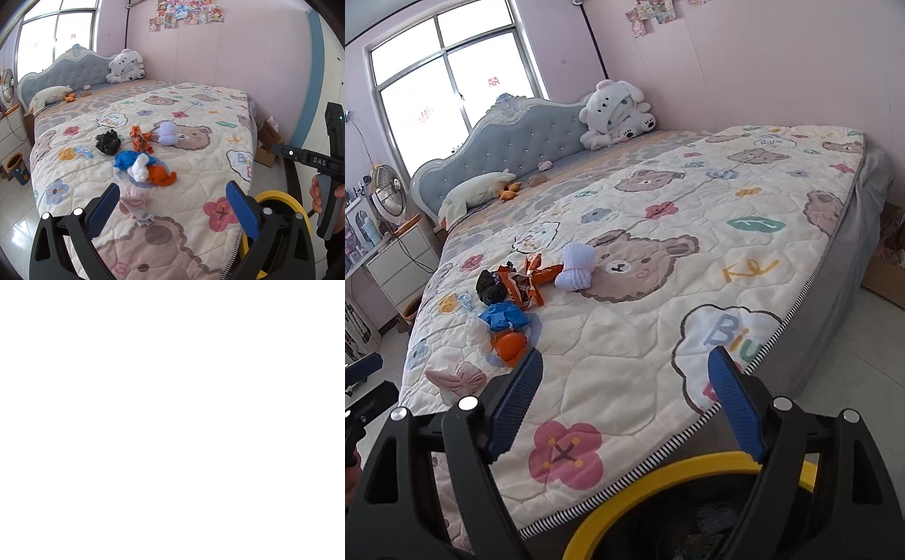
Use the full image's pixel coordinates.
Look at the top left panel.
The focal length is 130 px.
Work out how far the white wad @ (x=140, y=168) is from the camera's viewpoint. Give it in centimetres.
Approx. 24.3 cm
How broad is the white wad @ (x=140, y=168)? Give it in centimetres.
Approx. 4.0 cm
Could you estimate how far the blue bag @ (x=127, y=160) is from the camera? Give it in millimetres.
Approx. 287 mm
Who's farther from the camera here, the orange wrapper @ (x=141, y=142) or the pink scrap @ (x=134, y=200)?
The orange wrapper
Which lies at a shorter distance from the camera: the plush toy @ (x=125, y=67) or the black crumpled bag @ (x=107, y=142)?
The black crumpled bag
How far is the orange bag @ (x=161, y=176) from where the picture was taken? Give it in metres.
Approx. 0.276 m
